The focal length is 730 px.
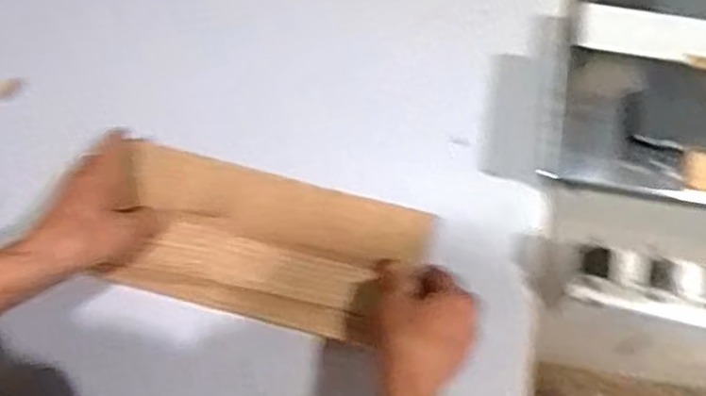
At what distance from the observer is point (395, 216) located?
26.19 inches

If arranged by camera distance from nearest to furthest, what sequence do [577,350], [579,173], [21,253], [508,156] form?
[21,253], [579,173], [508,156], [577,350]

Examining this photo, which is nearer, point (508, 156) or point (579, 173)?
point (579, 173)

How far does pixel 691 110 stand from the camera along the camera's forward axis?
636mm

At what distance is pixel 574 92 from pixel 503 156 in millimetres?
91

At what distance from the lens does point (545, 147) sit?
2.104 feet

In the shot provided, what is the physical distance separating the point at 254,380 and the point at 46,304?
20.0 cm

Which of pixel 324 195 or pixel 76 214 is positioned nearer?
pixel 76 214

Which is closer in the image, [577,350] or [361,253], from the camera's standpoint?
[361,253]

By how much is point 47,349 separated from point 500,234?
435 mm

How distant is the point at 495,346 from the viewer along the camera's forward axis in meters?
0.678

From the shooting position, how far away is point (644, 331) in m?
1.165

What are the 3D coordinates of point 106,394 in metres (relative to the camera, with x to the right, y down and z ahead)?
(-0.217, 0.173, 0.644)

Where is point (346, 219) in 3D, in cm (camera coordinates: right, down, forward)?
(-0.6, 1.9, 66.7)

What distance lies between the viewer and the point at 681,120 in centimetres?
63.5

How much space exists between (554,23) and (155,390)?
54.3 centimetres

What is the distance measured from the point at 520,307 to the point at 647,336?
0.581 m

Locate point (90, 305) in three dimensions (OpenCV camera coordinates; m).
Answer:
(-0.239, 0.097, 0.666)

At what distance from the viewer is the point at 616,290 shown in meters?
0.600

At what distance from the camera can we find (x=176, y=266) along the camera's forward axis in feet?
2.150

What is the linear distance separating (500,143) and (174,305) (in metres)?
0.347

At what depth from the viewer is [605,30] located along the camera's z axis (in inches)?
27.13

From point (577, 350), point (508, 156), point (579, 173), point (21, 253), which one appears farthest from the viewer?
point (577, 350)
